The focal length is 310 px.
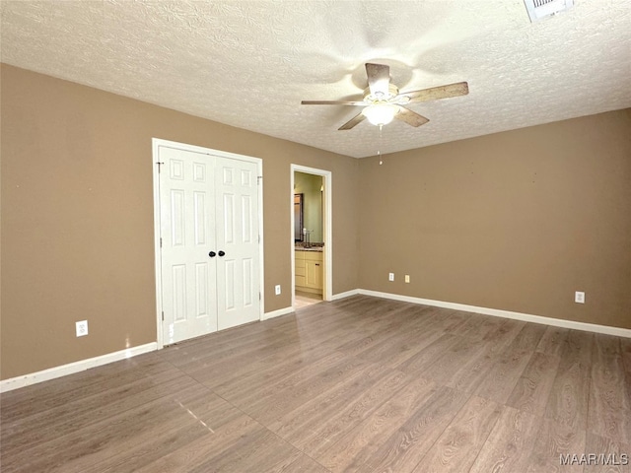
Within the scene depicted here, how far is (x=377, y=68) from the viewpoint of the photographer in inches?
83.4

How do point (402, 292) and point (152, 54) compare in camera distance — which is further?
point (402, 292)

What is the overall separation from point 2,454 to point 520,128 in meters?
5.72

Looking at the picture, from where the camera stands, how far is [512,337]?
11.5 ft

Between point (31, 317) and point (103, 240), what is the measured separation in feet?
2.61

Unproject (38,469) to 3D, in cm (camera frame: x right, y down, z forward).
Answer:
(-149, 126, 165)

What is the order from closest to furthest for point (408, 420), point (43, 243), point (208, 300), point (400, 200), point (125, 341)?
point (408, 420)
point (43, 243)
point (125, 341)
point (208, 300)
point (400, 200)

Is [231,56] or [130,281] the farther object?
[130,281]

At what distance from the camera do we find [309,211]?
6801 mm

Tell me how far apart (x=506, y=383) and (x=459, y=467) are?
1.17 m

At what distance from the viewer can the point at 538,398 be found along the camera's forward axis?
90.0 inches

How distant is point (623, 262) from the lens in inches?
137

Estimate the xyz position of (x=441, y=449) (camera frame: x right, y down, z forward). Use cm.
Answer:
(73, 124, 179)

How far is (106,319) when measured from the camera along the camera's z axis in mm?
2904

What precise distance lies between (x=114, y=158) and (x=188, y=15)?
1.70 metres

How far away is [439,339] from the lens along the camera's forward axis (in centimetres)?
348

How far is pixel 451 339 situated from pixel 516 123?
110 inches

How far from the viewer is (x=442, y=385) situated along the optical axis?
2.49 metres

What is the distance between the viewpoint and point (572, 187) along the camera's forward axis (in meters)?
3.75

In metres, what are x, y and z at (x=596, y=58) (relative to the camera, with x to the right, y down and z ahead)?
(2.16, -1.36, 2.35)

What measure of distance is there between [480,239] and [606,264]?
4.46ft

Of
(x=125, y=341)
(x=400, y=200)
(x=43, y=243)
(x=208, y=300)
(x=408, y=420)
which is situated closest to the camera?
(x=408, y=420)
